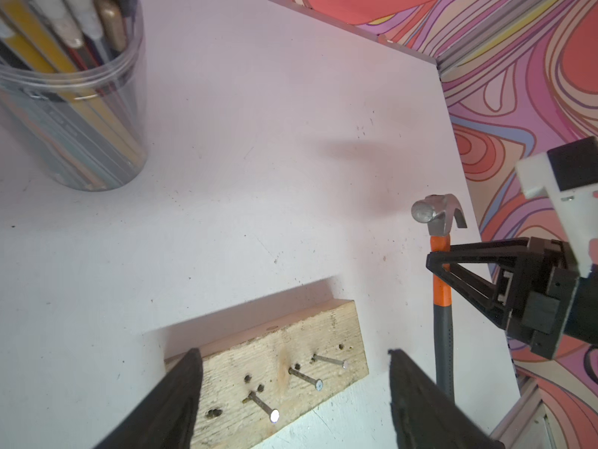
Need to align with the nail located at (312, 381): what's my horizontal and vertical correction in inches? Use signs: + is right and down.
Answer: [+0.7, +4.7]
From the wrist camera, does the handle located at (439, 242) show up left or right of the gripper?
Answer: right
The pale rectangular wooden block located at (260, 353): nearer than 10 inches to the end effector's fingertips?
Answer: yes
how far do I still have to push forward to be even with the handle located at (439, 242)
Give it in inches.
Answer: 6.6
How far forward along the gripper's axis does the nail located at (312, 381) sit relative to the gripper's fingertips in inches?
Answer: 2.7
